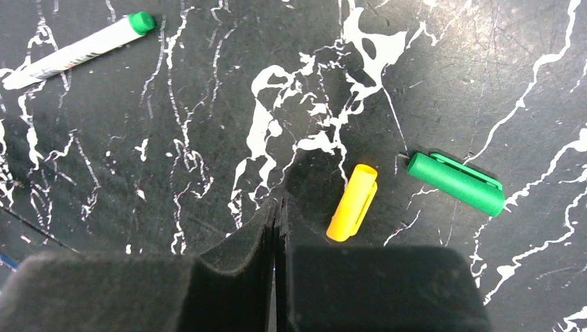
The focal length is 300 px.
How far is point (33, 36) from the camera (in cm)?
18.3
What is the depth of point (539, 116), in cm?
11.9
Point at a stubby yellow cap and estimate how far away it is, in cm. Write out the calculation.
Location: (353, 203)
Endpoints: (341, 198), (367, 210)
Size in the image = √((367 - 341)² + (210 - 198)²) = 29 px
Physical size ≈ 1.4 cm
Depth = focal length · physical size / size in the image = 300 · 1.4 / 29 = 14.5 cm
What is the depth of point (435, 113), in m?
0.130
